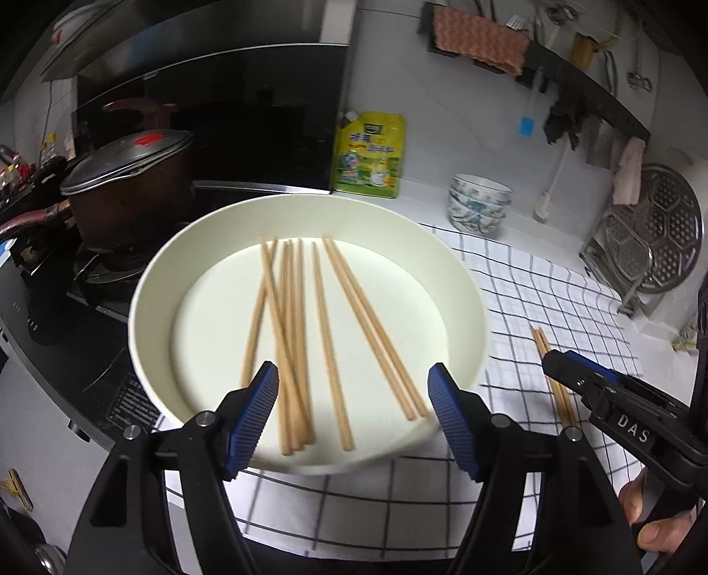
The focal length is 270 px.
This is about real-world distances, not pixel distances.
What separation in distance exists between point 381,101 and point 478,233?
1.042 feet

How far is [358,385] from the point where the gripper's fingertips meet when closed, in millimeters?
79

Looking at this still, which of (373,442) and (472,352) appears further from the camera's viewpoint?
(472,352)

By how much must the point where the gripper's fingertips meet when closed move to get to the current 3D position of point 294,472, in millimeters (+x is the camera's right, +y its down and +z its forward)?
(-28, 48, -25)

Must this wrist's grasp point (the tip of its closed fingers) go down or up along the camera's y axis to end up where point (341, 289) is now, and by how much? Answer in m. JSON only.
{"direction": "up", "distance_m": 0.042}

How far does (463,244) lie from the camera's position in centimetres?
40.9

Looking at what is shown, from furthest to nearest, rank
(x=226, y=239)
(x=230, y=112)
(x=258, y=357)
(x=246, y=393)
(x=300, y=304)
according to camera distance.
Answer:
1. (x=230, y=112)
2. (x=226, y=239)
3. (x=300, y=304)
4. (x=258, y=357)
5. (x=246, y=393)

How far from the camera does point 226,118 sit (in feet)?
1.31

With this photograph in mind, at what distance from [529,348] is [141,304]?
0.41 metres

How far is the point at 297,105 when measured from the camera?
383 millimetres

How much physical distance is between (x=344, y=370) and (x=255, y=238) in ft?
0.64

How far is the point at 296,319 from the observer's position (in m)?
0.24

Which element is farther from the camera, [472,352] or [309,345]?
[309,345]

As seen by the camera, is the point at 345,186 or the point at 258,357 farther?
the point at 345,186

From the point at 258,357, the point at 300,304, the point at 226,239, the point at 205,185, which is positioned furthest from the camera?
the point at 205,185

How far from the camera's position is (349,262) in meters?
0.31

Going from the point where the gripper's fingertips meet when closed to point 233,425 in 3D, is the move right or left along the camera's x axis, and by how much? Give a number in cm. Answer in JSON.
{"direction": "left", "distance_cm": 3.8}

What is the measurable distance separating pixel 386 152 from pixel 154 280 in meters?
0.46

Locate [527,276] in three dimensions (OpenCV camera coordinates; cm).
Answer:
(29.8, -3.6, 39.8)

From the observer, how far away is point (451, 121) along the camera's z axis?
431 millimetres

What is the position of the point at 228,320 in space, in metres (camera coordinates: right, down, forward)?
(-0.115, 0.021, 0.229)

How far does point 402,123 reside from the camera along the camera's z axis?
0.45m

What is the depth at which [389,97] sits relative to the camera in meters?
0.42

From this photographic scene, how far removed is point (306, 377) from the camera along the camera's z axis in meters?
0.20

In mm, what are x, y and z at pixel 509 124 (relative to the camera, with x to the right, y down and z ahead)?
(317, -353, 402)

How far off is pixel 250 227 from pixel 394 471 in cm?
28.8

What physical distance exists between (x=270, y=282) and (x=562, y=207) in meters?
0.66
